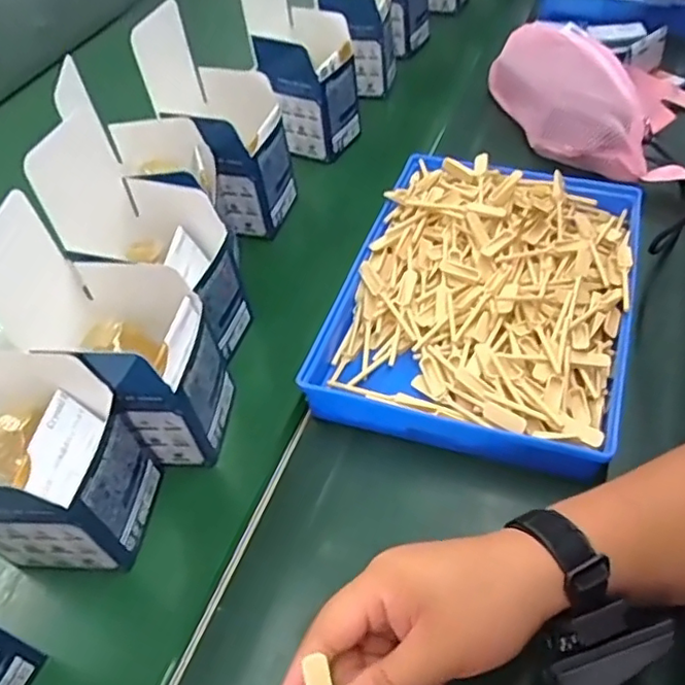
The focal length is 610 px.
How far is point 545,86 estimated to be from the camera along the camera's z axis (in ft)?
2.308

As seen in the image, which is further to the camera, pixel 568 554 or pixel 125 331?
pixel 125 331

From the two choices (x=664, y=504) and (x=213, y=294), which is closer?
(x=664, y=504)

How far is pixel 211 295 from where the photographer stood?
496mm

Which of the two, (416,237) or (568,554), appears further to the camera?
(416,237)

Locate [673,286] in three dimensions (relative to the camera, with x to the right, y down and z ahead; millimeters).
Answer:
(312, -52, 552)

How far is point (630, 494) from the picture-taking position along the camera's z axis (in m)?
0.314

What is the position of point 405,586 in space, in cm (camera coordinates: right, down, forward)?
(3.1, 12.0, 28.5)

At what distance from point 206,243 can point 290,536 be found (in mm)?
249

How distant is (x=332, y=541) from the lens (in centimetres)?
40.5

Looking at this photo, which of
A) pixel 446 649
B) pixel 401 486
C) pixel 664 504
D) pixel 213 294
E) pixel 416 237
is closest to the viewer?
pixel 446 649

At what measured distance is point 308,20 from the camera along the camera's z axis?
0.719 m

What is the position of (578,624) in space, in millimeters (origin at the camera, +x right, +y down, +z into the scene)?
(118, 141, 280)

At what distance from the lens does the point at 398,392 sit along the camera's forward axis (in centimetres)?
47.5

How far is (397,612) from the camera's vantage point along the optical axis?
0.283m

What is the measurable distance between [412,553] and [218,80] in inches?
19.74

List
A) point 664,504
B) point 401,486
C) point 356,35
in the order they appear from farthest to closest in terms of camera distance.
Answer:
point 356,35
point 401,486
point 664,504

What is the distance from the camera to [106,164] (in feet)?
1.916

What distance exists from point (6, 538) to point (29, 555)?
0.91 inches

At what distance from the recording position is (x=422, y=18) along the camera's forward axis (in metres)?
0.911

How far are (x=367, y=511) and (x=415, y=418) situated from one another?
0.074 metres

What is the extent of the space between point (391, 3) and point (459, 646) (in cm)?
80.8

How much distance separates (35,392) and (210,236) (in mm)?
181
